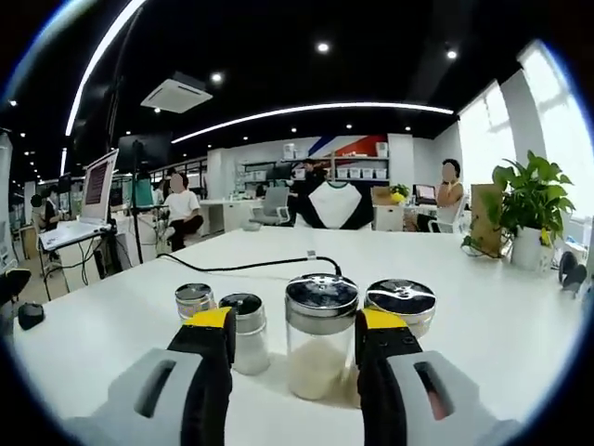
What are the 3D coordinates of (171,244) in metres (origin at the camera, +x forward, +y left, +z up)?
(1.856, 1.377, -0.241)

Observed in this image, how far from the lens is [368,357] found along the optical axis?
2.49 inches

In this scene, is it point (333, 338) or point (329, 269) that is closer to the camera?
point (333, 338)

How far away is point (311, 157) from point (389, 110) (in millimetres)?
2350

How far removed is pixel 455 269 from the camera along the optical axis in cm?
37.8

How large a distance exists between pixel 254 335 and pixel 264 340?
0.68 inches

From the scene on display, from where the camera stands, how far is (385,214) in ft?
7.799

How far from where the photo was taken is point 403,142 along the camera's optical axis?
398.3 cm

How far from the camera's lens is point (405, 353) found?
5.4 cm

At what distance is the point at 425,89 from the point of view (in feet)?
7.164

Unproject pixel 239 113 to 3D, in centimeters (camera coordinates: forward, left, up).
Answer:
(376.3, 123.4, 243.8)

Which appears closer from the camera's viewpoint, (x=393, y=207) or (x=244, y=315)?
(x=244, y=315)

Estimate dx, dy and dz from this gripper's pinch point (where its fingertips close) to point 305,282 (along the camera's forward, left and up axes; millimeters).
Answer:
(19, 3, 10)

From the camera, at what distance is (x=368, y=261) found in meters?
0.500

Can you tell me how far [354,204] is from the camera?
1.099 meters

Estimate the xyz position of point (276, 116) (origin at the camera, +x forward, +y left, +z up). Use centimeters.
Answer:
(419.1, 45.9, 255.1)

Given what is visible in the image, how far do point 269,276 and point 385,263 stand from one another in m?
0.303

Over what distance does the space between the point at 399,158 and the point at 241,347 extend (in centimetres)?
496.1

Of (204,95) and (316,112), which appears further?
(316,112)

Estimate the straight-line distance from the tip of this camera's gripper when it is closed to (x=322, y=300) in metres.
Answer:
0.011

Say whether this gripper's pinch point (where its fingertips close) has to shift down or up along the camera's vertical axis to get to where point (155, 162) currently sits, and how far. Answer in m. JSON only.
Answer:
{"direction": "up", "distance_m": 0.628}

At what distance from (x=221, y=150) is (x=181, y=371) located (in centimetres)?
624.8

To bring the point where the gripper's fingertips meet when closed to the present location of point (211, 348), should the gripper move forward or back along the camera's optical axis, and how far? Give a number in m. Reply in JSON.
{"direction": "back", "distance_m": 0.068}

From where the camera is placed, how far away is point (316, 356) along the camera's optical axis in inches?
4.66

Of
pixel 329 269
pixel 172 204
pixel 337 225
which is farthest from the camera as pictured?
pixel 172 204

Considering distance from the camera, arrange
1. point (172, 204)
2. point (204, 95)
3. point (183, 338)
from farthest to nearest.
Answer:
point (204, 95) > point (172, 204) > point (183, 338)

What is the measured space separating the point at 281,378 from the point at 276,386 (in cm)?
1.3
